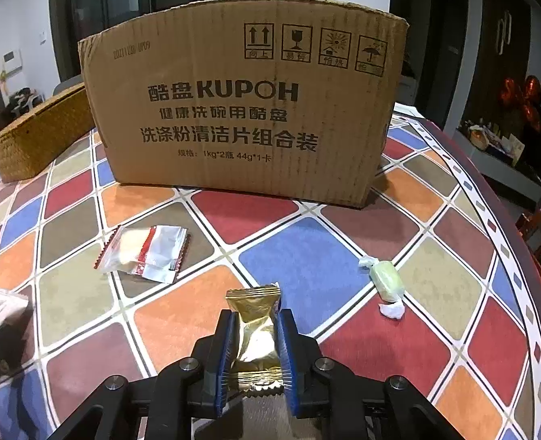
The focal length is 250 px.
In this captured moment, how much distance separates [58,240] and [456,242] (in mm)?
352

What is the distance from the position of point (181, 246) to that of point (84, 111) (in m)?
0.400

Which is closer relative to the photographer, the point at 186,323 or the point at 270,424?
the point at 270,424

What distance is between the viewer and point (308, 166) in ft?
0.572

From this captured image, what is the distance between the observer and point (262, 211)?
0.622 feet

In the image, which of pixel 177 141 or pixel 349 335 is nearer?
pixel 349 335

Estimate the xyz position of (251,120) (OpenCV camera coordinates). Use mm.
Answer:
(-11, -66, 156)

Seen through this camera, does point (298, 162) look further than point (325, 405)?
Yes

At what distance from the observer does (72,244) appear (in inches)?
6.26

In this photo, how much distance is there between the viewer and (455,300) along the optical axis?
5.32 inches

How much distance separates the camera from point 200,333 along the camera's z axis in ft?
0.387

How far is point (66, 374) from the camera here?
0.086 meters

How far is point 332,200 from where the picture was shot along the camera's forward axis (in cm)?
19.4

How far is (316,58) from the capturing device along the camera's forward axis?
0.120 metres

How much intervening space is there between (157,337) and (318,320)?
8.9 cm

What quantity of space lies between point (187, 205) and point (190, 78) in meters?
0.100

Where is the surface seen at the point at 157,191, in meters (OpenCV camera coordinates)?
(-0.101, -0.028, 0.207)

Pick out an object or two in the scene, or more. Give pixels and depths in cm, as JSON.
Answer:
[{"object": "green wrapped candy", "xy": [385, 284], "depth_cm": 13.5}, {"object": "gold foil snack packet", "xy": [256, 331], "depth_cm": 10.5}, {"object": "tall KUPOH cardboard box", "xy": [248, 125], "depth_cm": 15.8}]
